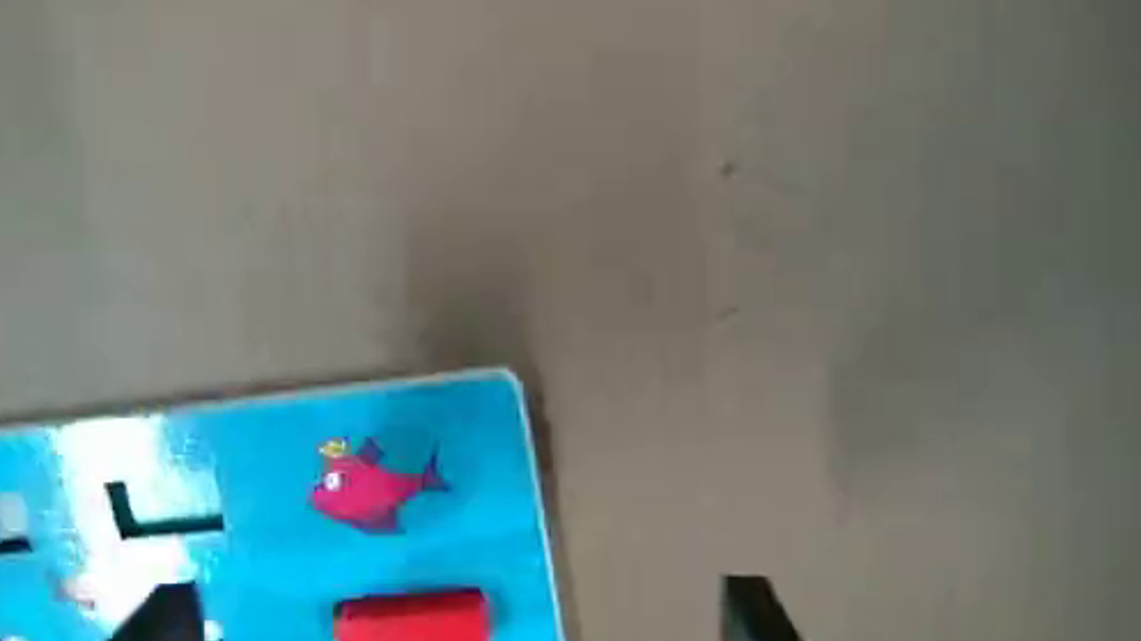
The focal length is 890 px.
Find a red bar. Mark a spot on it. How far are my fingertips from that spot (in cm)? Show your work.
Where the fingertips would meet: at (471, 587), depth ≈ 15.6 cm
Red bar: at (409, 626), depth ≈ 18.5 cm
Ahead = object depth − fingertip depth = 18.5 − 15.6 = 2.9 cm
Right of the fingertips ≈ -1.4 cm
Down from the fingertips ≈ 1.8 cm
Distance = √(ahead² + right² + down²) = √(2.9² + (-1.4)² + 1.8²) = 3.7 cm
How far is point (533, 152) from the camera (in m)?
0.175
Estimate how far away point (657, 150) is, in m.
0.174
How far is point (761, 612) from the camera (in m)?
0.123
